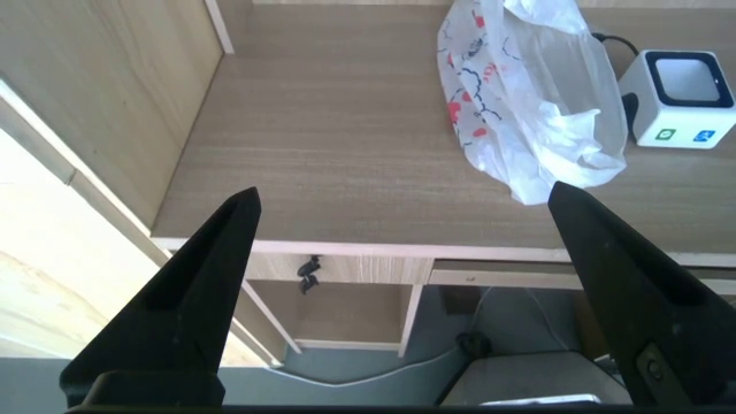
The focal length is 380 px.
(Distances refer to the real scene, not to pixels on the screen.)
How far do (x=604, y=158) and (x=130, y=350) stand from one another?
396 millimetres

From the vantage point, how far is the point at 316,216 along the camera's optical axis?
41.1 centimetres

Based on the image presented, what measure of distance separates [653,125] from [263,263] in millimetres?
493

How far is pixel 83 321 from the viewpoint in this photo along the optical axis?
61.0 centimetres

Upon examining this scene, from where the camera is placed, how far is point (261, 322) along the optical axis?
2.578 ft

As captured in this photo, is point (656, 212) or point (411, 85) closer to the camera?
point (656, 212)

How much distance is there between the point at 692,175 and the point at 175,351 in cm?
57.2

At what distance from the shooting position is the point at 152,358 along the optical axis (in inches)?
2.90

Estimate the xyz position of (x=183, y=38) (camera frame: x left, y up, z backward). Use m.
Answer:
(0.224, 0.215, -0.454)

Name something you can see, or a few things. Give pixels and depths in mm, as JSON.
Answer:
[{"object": "bag", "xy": [529, 104], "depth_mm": 341}]

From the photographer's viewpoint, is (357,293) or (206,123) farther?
(357,293)

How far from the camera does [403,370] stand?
977 mm

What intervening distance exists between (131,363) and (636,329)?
4.24 inches

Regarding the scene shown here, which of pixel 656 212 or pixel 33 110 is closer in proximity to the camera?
pixel 33 110

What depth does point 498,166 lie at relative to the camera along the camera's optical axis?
409mm

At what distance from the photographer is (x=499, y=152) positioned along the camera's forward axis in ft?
1.33

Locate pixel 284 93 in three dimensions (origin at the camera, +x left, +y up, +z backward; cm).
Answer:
(11.6, 16.8, -51.9)

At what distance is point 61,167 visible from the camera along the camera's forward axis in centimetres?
29.1
